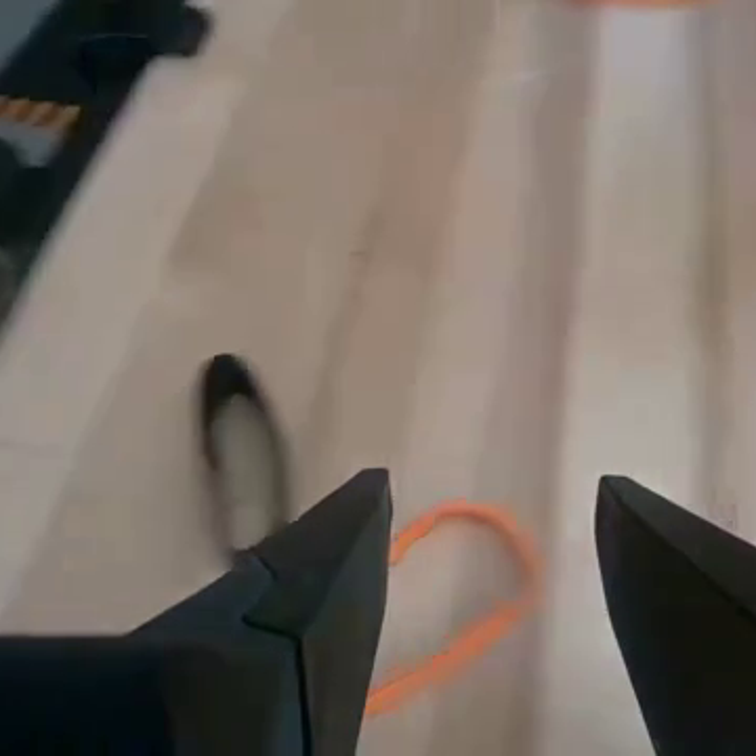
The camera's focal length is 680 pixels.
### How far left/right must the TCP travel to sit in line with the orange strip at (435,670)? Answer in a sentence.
The lateral shift required before the jaws line up with the orange strip at (435,670) is 11 millimeters to the left.

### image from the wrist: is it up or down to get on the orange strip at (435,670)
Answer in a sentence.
To aim directly at the orange strip at (435,670), the end effector must shift, in its own camera frame, down.

